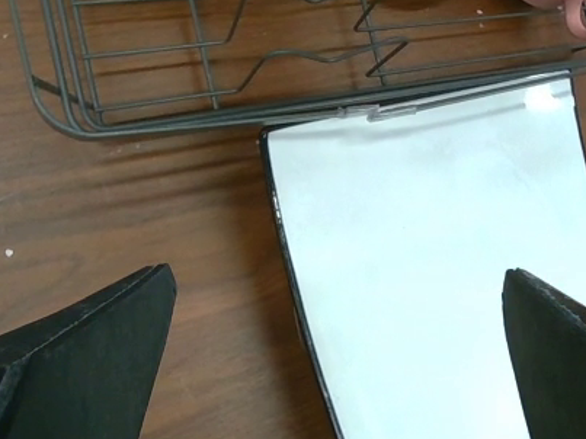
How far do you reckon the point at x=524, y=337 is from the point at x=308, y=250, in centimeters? Roughly 17.2 cm in a straight line.
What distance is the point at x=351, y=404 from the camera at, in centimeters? The depth is 29.4 cm.
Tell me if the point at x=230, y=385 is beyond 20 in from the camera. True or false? False.
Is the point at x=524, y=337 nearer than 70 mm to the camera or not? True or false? False.
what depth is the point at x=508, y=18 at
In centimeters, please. Close to 41.5 cm.
